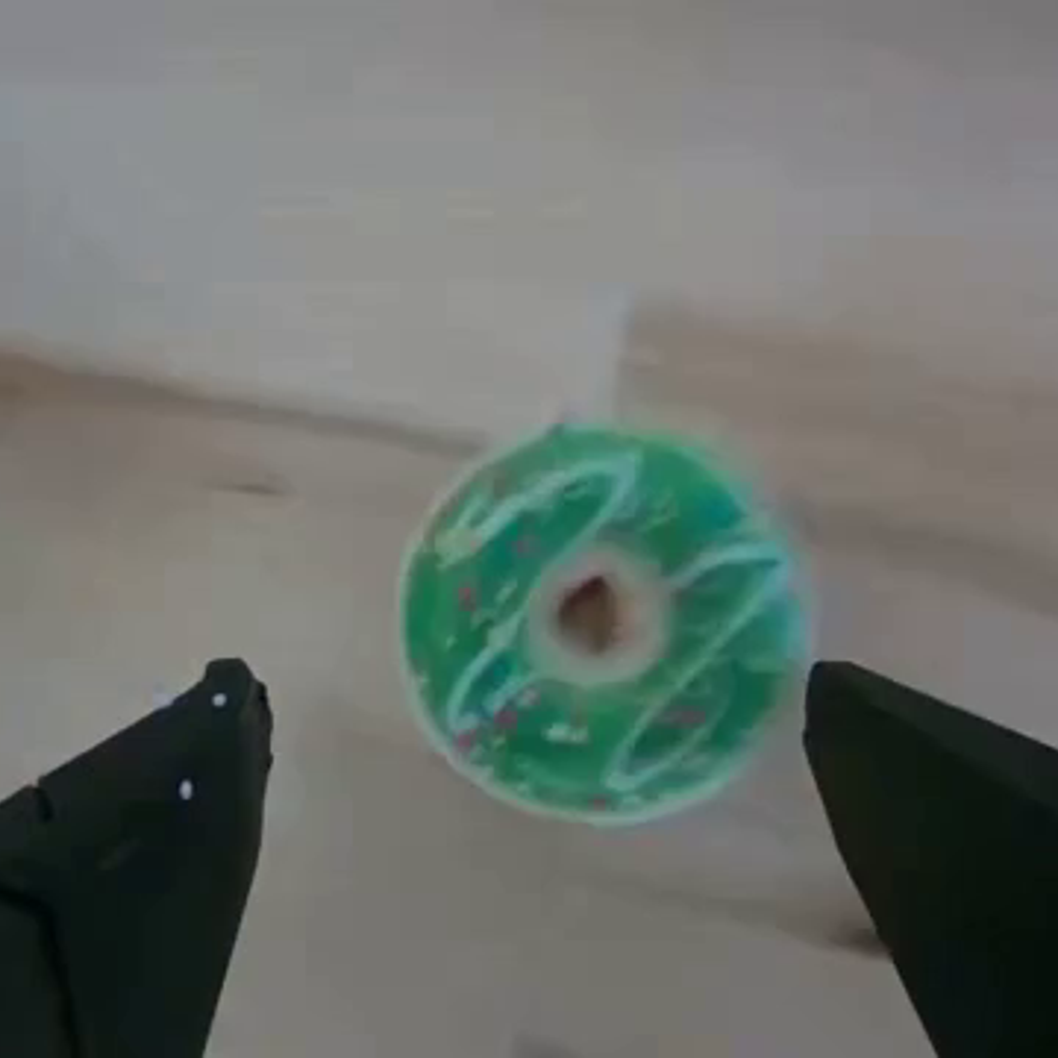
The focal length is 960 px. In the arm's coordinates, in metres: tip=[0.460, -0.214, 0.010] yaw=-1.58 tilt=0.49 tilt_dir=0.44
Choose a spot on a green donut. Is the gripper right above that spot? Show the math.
Green donut: pixel (606, 648)
Where the gripper would land: (544, 695)
Offset right in the image: about 0.007 m
Offset up in the image: about 0.006 m
Image right, in the arm's axes = (cos(yaw), sin(yaw)) = (cos(-1.58), sin(-1.58)) = (-0.009, -1.000)
Image up, in the arm's axes = (-sin(yaw), cos(yaw)) = (1.000, -0.009)
Move = offset right * image right + offset up * image up = 0.007 * (-0.009, -1.000) + 0.006 * (1.000, -0.009) = (0.006, -0.007) m
Target = tip + move = (0.460, -0.214) + (0.006, -0.007) = (0.466, -0.221) m
Distance to move = sqrt(0.006^2 + (-0.007)^2) = 0.009 m
Lined up (within 0.02 m)? 0.009 < 0.02, so yes
